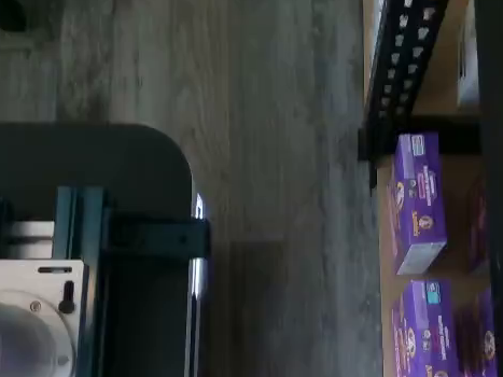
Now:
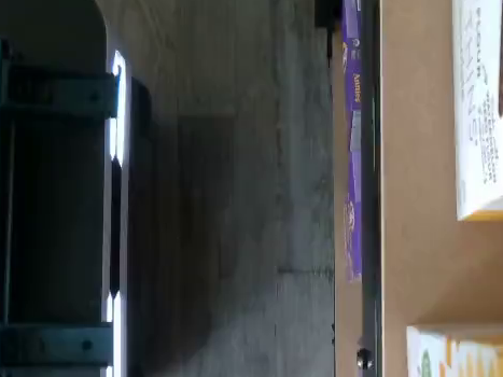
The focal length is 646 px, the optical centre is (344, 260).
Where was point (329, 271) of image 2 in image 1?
out of view
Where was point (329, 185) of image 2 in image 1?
[373, 307]
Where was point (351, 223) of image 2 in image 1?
[411, 349]
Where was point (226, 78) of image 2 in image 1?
[276, 207]
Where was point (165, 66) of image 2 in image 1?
[219, 197]
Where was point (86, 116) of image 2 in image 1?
[174, 257]
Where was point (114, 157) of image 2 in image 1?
[193, 293]
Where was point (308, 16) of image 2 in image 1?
[351, 150]
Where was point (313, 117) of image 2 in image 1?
[358, 243]
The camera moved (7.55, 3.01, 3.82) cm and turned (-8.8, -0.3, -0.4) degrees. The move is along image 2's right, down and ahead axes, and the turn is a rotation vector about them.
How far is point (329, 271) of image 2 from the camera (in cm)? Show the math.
Match in image 1: out of view, so can't triangulate
Depth by eye: about 98.2 cm
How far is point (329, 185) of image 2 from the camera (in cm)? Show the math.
Match in image 1: (373, 307)
Lens distortion: small
Corrected for the turn = (373, 307) rotated by (8.8, 0.3, 0.4) degrees = (376, 208)
Parallax in x = 376 - 329 = 47 px
Pixels from centre = 376 - 344 = 32 px
Depth = (focal length * move right - pixels from centre * move ahead) / parallax = (646 * 7.55 - 32 * 3.82) / 47 = (4877.3 - 122.24) / 47 = 4755.06 / 47 = 101.2 cm
